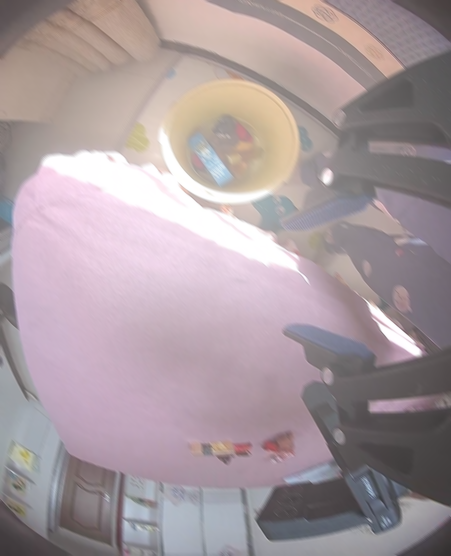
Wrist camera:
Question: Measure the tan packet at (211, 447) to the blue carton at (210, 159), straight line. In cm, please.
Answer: Approximately 80.6 cm.

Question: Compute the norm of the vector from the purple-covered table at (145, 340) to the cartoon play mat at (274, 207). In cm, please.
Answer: Approximately 60.1 cm.

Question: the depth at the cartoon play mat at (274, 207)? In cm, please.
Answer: Approximately 69.2 cm.

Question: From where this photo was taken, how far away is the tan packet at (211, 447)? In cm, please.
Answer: Approximately 45.4 cm.

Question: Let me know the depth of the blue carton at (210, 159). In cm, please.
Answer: Approximately 52.8 cm.

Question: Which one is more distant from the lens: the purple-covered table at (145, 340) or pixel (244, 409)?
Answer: Pixel (244, 409).

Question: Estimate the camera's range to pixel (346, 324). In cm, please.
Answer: Approximately 31.9 cm.

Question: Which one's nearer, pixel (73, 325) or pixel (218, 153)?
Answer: Pixel (73, 325).

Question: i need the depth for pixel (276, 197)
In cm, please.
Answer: Approximately 67.8 cm.

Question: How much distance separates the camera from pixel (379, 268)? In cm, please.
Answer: Approximately 47.4 cm.

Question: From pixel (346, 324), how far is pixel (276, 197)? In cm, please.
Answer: Approximately 50.6 cm.

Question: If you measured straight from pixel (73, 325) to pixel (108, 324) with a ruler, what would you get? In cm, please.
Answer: Approximately 7.2 cm.

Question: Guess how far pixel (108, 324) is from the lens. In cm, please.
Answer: Approximately 24.0 cm.

